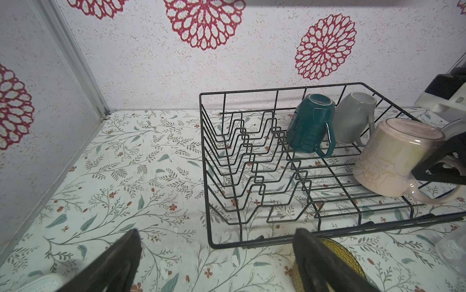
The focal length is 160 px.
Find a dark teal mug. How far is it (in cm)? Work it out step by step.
Location: (309, 126)
Endpoints: (307, 152), (322, 95)
Size in the image = √((322 - 307)² + (152 - 95)²) = 59 px
Real size ≈ 12.4 cm
Depth = focal length · real size / size in the image = 160 · 12.4 / 59 = 33.6 cm
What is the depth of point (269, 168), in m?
0.39
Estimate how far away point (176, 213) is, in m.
0.32
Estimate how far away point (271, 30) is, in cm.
44.1
